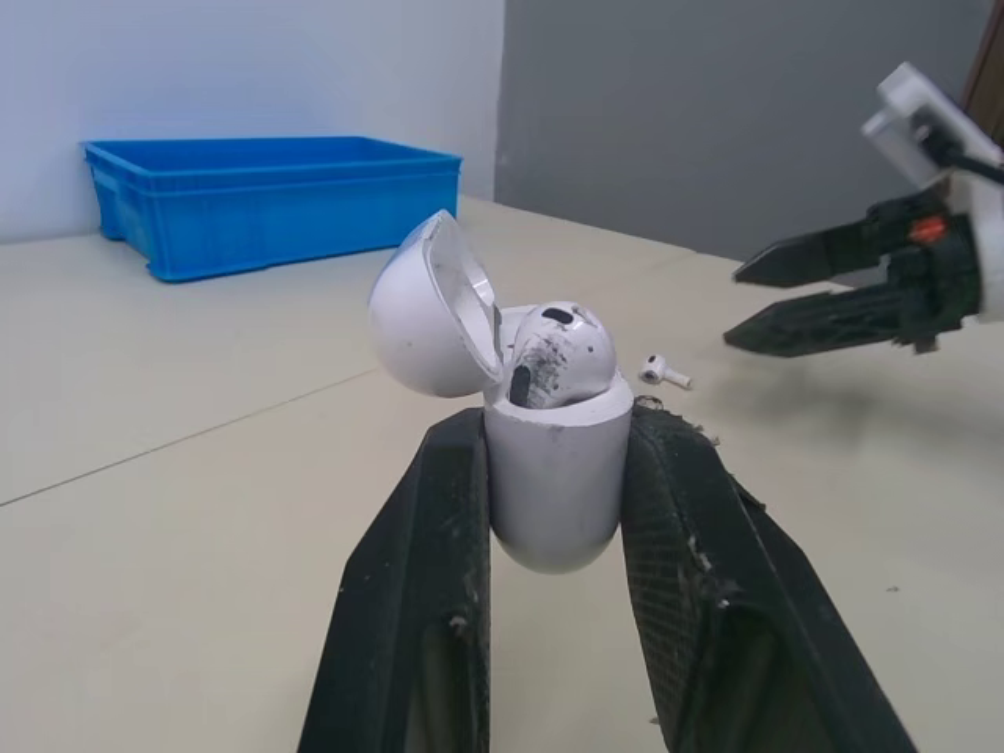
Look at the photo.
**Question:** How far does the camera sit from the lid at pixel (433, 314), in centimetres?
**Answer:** 7 centimetres

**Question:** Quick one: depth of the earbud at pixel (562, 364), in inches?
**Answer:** 3 inches

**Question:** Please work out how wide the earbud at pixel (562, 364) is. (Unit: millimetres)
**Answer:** 14 millimetres

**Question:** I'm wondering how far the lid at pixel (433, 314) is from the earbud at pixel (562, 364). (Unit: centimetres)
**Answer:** 2 centimetres

